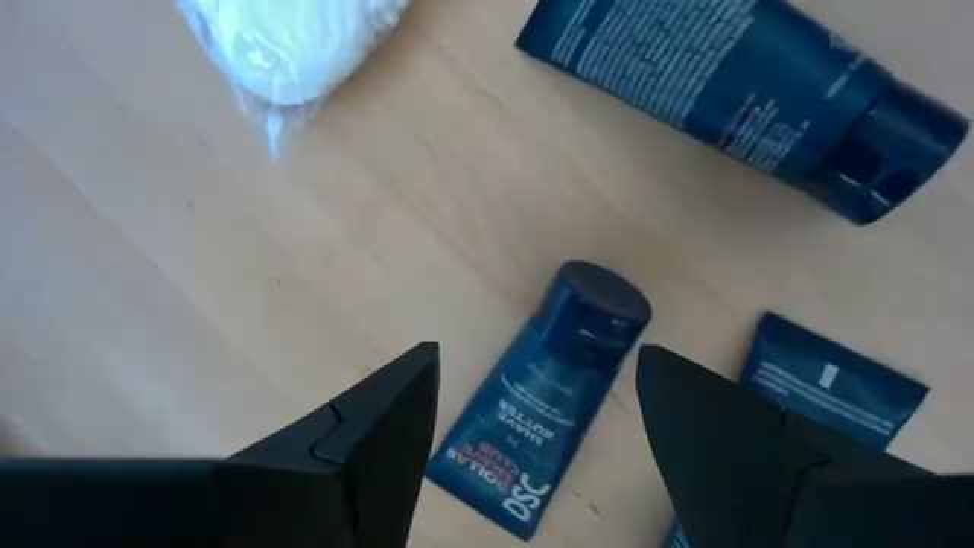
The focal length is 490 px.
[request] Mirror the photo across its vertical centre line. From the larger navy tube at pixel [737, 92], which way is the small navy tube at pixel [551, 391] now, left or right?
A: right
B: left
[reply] A
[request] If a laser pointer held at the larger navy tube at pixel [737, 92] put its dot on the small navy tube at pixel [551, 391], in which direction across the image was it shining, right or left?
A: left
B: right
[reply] A
